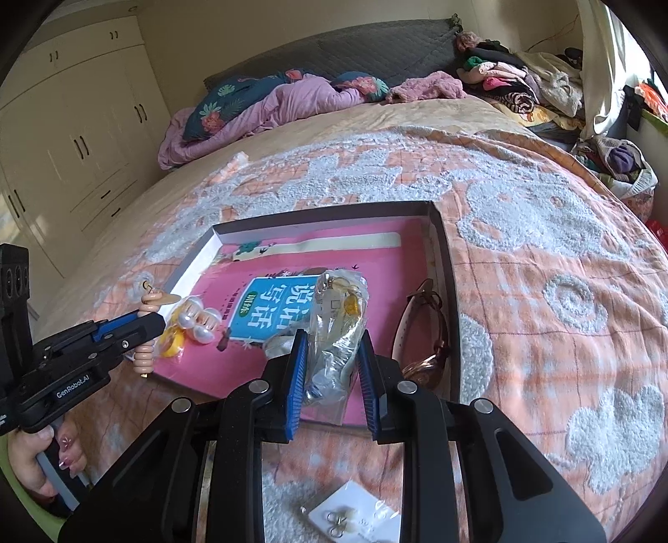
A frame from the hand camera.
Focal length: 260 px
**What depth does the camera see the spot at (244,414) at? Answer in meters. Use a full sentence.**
The distance from the camera to the spot at (244,414) is 0.066 meters.

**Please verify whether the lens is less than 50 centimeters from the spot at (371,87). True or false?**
False

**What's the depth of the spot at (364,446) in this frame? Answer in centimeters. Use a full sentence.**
The estimated depth of the spot at (364,446) from the camera is 14.1 centimeters.

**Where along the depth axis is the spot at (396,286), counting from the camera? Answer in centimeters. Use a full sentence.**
Relative to the camera, the spot at (396,286) sits at a depth of 23.0 centimeters.

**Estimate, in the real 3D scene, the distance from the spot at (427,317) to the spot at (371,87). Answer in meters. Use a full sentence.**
The vector from the spot at (427,317) to the spot at (371,87) has a length of 1.402 meters.

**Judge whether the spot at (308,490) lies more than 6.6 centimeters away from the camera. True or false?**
True

